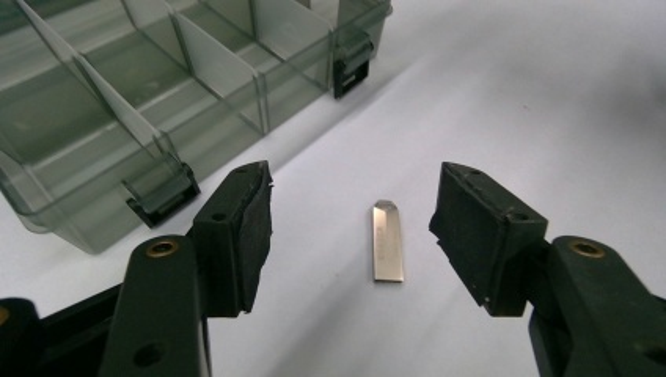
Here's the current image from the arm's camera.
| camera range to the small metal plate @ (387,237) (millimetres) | 154 |
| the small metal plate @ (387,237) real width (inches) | 0.5 |
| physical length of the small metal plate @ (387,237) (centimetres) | 3.7 |
